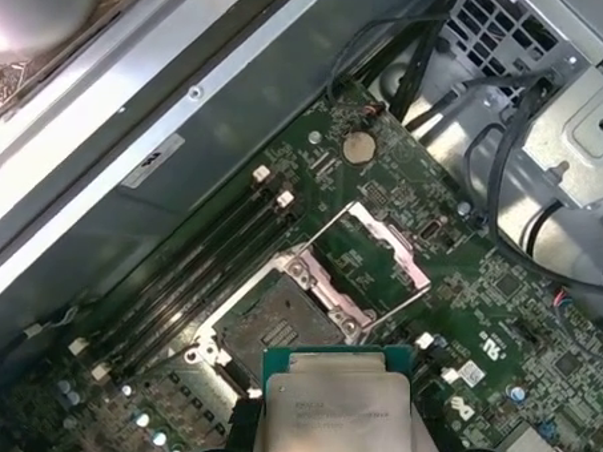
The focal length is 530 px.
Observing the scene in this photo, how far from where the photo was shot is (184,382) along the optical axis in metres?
0.32

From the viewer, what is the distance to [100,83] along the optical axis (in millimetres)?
358

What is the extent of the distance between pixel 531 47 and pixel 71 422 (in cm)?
33.8

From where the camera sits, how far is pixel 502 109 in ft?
1.11

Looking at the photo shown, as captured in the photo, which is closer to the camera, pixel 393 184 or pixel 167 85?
pixel 167 85

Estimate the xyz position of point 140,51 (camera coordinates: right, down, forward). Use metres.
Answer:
(-0.110, -0.119, 0.358)

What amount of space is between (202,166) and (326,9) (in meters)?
0.11

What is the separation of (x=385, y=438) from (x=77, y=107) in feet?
1.00

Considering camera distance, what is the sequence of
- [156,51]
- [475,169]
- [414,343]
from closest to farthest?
[414,343] → [475,169] → [156,51]

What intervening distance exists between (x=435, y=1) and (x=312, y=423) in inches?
10.76

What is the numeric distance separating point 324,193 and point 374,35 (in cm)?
10.0

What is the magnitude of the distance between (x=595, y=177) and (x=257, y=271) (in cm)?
18.8

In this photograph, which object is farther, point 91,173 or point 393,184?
point 393,184

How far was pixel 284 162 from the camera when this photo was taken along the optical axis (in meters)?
0.33

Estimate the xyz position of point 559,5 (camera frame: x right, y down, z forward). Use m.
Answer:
(0.122, -0.104, 0.245)

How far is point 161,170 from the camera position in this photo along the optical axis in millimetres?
233

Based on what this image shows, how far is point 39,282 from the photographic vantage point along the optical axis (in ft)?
0.79

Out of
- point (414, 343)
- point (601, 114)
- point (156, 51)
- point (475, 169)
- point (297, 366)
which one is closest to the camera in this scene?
point (297, 366)

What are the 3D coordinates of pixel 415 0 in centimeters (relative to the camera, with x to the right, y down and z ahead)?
(7.0, -13.9, 32.0)

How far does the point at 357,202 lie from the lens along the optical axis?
12.63 inches

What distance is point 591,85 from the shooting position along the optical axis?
0.24m

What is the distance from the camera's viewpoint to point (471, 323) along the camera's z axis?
0.32 m

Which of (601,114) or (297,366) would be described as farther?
(601,114)
